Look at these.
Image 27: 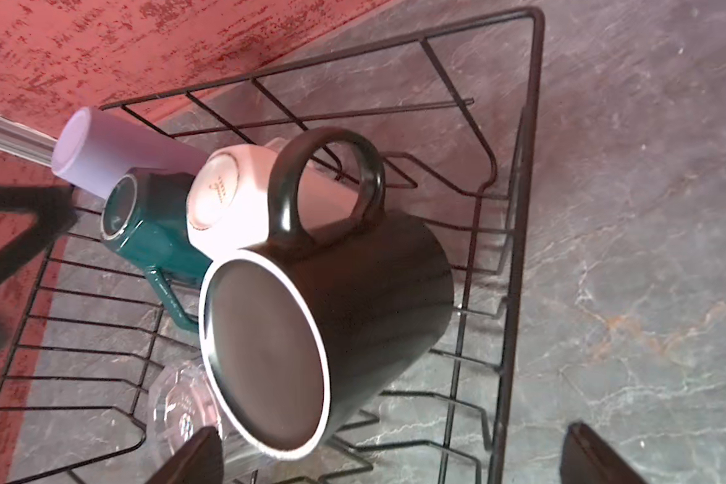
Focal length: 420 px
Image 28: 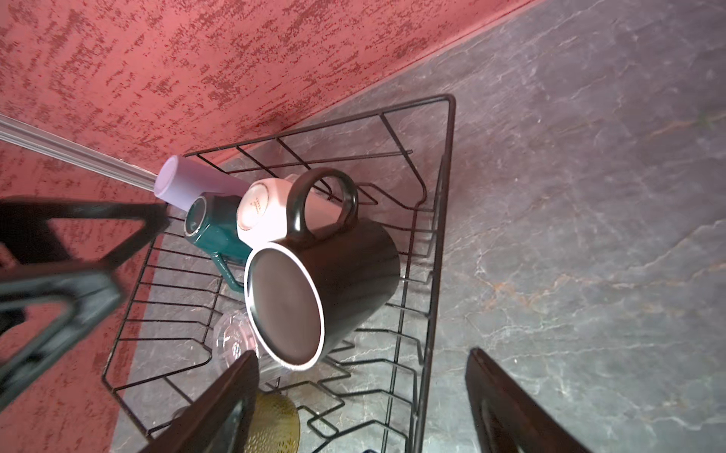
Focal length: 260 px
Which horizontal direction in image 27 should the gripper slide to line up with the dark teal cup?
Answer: left
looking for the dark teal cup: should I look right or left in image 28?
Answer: left
